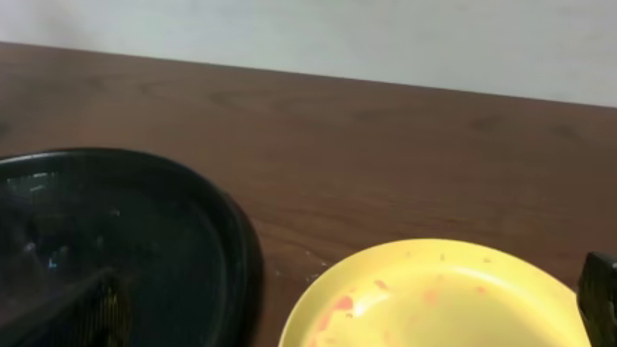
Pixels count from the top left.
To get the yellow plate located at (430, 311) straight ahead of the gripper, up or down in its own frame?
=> Go down.
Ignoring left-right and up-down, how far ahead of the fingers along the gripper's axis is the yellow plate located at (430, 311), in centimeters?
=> About 14.7 centimeters, forward only.
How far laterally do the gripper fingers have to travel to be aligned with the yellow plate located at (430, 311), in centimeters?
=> It comes to 5.7 centimeters right.
